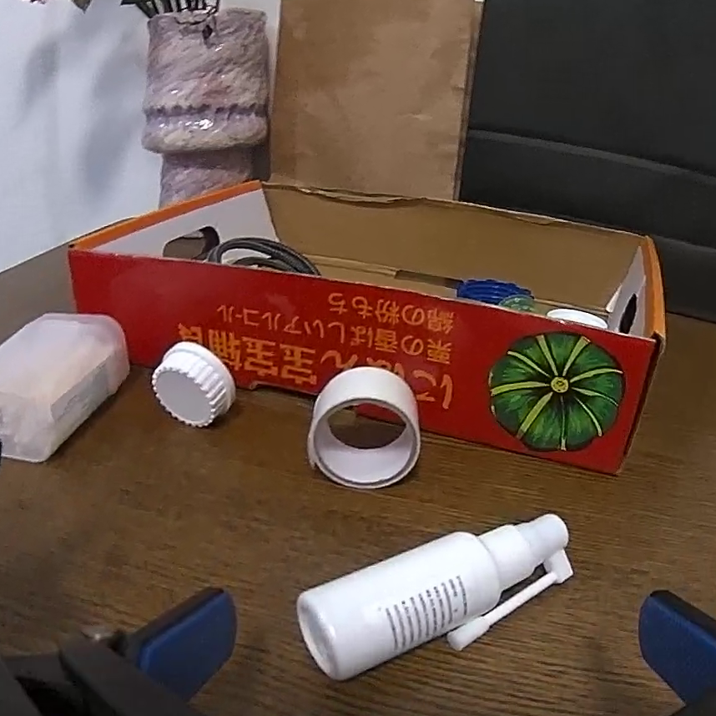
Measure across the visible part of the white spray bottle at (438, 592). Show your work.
Real span ≈ 3.5 cm
Edges: (420, 545), (460, 648)
Span in the image = √((460 − 420)² + (648 − 545)²) = 110 px
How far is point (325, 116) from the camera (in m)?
0.530
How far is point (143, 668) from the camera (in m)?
0.088
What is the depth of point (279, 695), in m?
0.169
